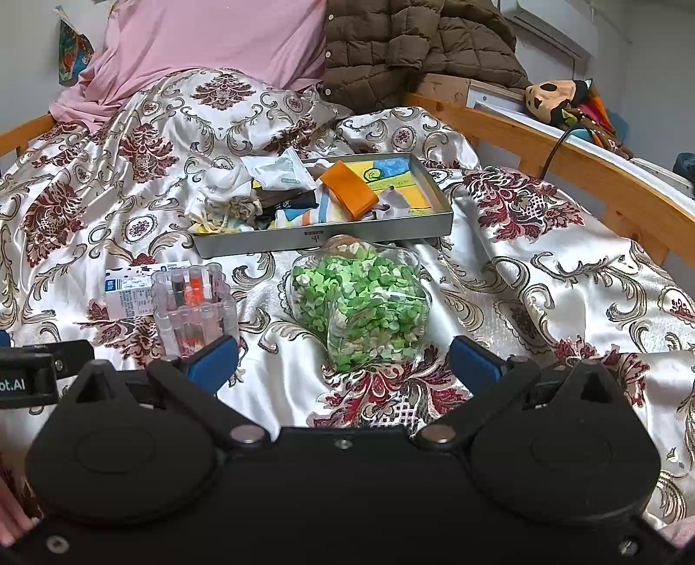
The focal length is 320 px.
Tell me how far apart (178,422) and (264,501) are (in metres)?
0.026

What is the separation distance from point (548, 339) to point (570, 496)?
0.211 metres

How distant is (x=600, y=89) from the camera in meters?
1.503

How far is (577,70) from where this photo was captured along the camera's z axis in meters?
1.325

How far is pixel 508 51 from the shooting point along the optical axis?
76.0cm

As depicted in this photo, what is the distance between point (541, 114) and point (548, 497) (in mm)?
634

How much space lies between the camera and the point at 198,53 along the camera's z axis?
2.839ft

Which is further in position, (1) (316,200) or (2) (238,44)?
(2) (238,44)

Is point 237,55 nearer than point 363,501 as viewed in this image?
No

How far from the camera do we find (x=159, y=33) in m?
0.756

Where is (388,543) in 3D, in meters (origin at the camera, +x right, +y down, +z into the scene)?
(0.005, 0.039, 0.036)

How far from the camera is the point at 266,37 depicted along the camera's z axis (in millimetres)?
936

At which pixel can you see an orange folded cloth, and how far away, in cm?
(351,193), 32.9 cm

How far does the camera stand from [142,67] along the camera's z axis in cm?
79.1

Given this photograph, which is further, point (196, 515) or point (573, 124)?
point (573, 124)

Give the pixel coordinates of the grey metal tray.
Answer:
[321,238]

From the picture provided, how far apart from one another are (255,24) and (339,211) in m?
1.092

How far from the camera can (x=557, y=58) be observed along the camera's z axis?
1.242m

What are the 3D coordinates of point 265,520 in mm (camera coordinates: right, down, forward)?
(-13, 37, 38)
